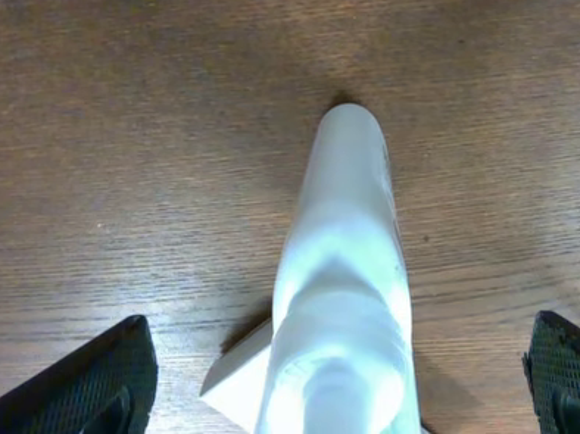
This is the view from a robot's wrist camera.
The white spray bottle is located 0.016 m from the end effector's fingertips.
